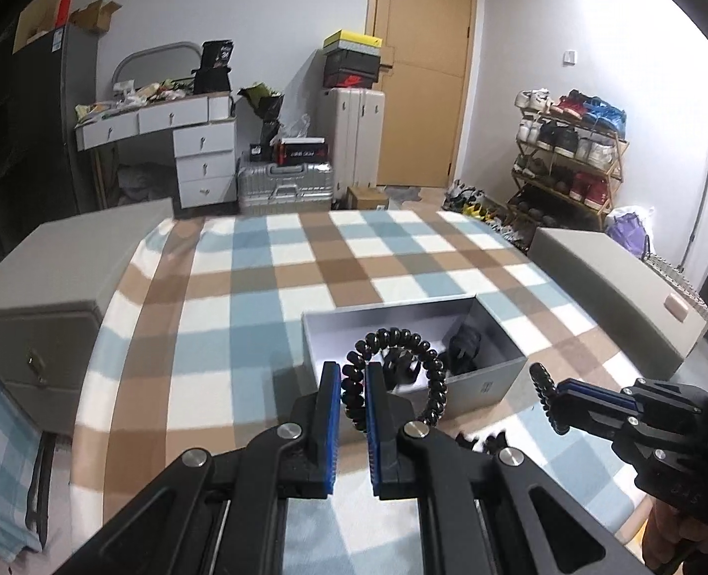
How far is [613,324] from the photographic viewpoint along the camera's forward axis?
395mm

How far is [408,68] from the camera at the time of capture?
6.016ft

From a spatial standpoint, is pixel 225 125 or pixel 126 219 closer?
pixel 126 219

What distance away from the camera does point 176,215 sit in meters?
1.56

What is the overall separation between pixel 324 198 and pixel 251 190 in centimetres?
37.3

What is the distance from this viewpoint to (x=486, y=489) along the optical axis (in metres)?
0.06

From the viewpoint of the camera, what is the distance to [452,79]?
195.3cm

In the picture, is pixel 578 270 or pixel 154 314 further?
pixel 578 270

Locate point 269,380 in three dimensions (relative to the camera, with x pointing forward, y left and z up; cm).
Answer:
(27.1, 7.9, -8.7)

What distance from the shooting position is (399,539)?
6.27 inches

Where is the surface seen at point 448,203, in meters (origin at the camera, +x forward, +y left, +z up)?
(1.977, -0.644, 0.577)

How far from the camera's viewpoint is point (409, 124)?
2.12m

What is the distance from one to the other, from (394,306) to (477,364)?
0.11 meters

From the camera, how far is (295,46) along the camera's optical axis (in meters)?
1.53

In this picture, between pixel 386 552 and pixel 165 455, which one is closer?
pixel 386 552

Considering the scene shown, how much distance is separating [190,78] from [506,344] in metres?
2.02

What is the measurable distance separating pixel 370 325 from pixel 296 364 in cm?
8.2
